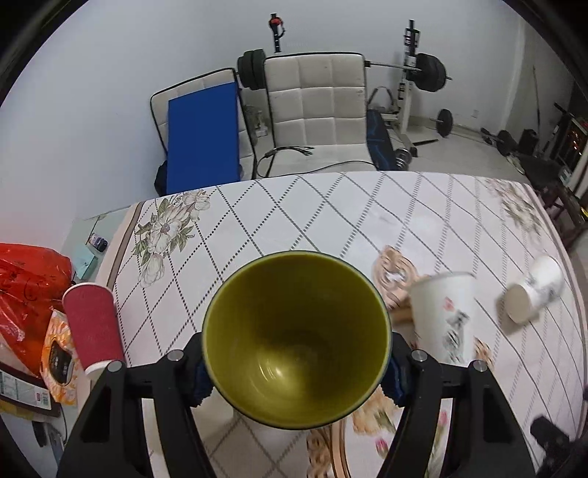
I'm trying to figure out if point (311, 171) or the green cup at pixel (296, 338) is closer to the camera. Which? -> the green cup at pixel (296, 338)
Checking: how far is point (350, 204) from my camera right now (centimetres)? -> 29.9 centimetres
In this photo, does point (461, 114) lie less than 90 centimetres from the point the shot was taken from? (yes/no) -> no
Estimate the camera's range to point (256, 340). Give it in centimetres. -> 10.3 centimetres
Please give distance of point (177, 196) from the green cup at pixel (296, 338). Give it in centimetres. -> 34.6 centimetres
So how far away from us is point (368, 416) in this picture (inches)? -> 6.3 inches
